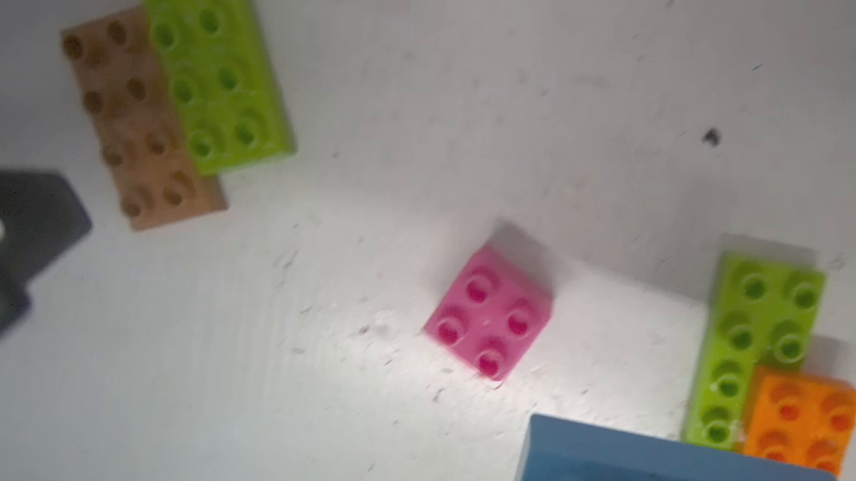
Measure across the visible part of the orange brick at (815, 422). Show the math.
Real span ≈ 3.4 cm
Edge pixels: (746, 406), (853, 432)
Apparent span = sqrt((853 - 746)^2 + (432 - 406)^2) = 110 px
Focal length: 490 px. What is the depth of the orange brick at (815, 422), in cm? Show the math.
Depth = focal length * real span / apparent span = 490 * 3.4 / 110 = 15.1 cm
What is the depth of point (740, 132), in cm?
15.4
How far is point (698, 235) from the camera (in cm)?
16.4
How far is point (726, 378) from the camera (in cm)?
16.4
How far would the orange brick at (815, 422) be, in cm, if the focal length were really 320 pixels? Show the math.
Depth = focal length * real span / apparent span = 320 * 3.4 / 110 = 9.9 cm
